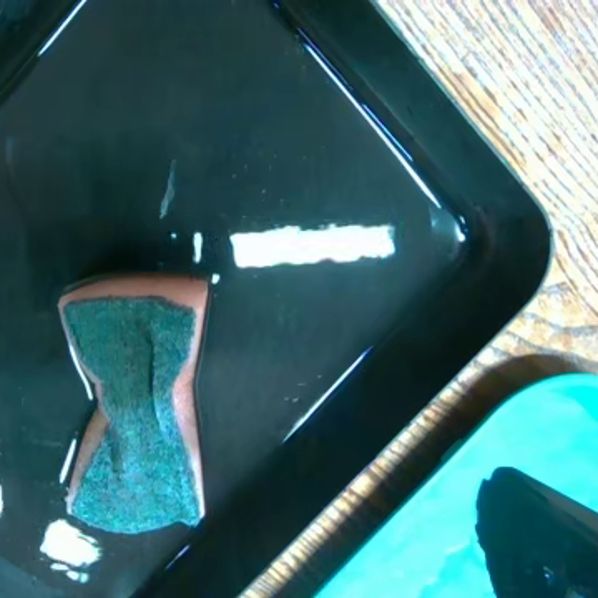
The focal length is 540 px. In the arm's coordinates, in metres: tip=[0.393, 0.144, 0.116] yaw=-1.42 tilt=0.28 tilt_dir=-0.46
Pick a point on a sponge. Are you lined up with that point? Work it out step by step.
Sponge: pixel (130, 314)
Where the gripper would land: (174, 348)
Error right in the picture ~ -0.013 m
Error up in the picture ~ 0.011 m
Picture right, in the arm's axes = (cos(yaw), sin(yaw)) = (cos(-1.42), sin(-1.42)) = (0.150, -0.989)
Picture up, in the arm's axes = (-sin(yaw), cos(yaw)) = (0.989, 0.150)
Move = error right * picture right + error up * picture up = -0.013 * (0.150, -0.989) + 0.011 * (0.989, 0.150) = (0.009, 0.015) m
Goal = tip + move = (0.393, 0.144) + (0.009, 0.015) = (0.402, 0.159) m
Distance to move = sqrt(0.009**2 + 0.015**2) = 0.017 m
Lined up (within 0.02 m)? 0.017 < 0.02, so yes
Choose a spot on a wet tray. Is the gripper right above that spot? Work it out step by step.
Wet tray: pixel (226, 142)
Where the gripper would land: (174, 348)
Error right in the picture ~ 0.022 m
Error up in the picture ~ 0.066 m
Picture right, in the arm's axes = (cos(yaw), sin(yaw)) = (cos(-1.42), sin(-1.42)) = (0.150, -0.989)
Picture up, in the arm's axes = (-sin(yaw), cos(yaw)) = (0.989, 0.150)
Move = error right * picture right + error up * picture up = 0.022 * (0.150, -0.989) + 0.066 * (0.989, 0.150) = (0.069, -0.012) m
Goal = tip + move = (0.393, 0.144) + (0.069, -0.012) = (0.462, 0.132) m
Distance to move = sqrt(0.069**2 + (-0.012)**2) = 0.070 m
Lined up (within 0.02 m)? 0.070 >= 0.02, so no
